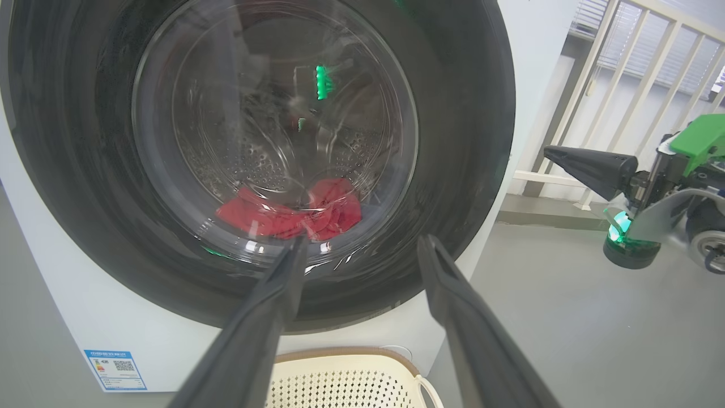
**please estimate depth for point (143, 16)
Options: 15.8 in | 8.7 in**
8.7 in

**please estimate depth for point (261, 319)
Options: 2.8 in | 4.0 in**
2.8 in

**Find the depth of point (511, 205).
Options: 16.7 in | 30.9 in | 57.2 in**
57.2 in

